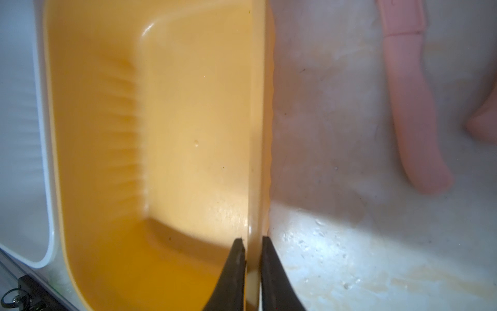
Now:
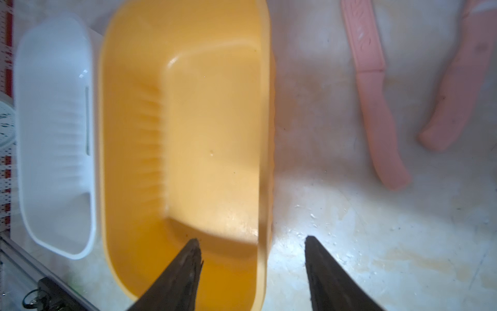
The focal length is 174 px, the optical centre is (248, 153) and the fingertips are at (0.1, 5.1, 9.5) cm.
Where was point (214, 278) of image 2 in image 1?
[199, 292]
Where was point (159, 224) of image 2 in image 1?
[138, 225]
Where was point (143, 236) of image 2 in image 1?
[116, 241]
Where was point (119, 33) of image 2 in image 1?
out of view
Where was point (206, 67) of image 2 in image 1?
[189, 35]
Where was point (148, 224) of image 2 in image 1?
[124, 226]
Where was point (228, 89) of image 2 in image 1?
[215, 63]
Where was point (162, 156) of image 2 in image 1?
[138, 146]
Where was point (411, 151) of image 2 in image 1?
[454, 143]
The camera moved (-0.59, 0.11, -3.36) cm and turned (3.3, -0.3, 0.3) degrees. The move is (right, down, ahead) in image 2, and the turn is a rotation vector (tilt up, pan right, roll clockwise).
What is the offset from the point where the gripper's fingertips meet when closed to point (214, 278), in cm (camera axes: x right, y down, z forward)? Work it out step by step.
Match in image 1: (199, 292)
Lens distortion: small
Corrected for the turn = (199, 292) rotated by (-3.3, 0.3, -0.3) degrees = (198, 309)
Shift in y = 309 − 278 = 31 px
Pixels from centre = 309 − 153 = 156 px
Depth = (focal length × move down − pixels from centre × move ahead) ÷ shift = (174 × 0.11 − 156 × (-3.36)) ÷ 31 = (19.14 − (-524.16)) ÷ 31 = 543.3 ÷ 31 = 17.5 cm
Right of the camera ≈ -3.4 cm
Down from the camera ≈ 11.8 cm
Offset = (right, down, depth) − fingertips = (-3.4, 11.8, 17.5) − (0.1, 5.1, 9.5) = (-3.5, 6.7, 8.0) cm
If I closed now, would that point be between the fingertips? no
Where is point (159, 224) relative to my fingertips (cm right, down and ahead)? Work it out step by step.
Match in image 1: (138, 225)
Lens distortion: small
Corrected for the turn = (138, 225) rotated by (-3.3, 0.3, -0.3) degrees = (137, 237)
Shift in x = 137 − 159 = -22 px
Pixels from centre = 137 − 248 = -111 px
Depth = (focal length × move right − pixels from centre × move ahead) ÷ shift = (174 × (-0.59) − (-111) × (-3.36)) ÷ (-22) = (-102.66 − 372.96) ÷ (-22) = -475.62 ÷ (-22) = 21.6 cm
Right of the camera ≈ -11.1 cm
Down from the camera ≈ 8.2 cm
Offset = (right, down, depth) − fingertips = (-11.1, 8.2, 21.6) − (0.1, 5.1, 9.5) = (-11.2, 3.1, 12.1) cm
If I closed now, would that point be between the fingertips? no
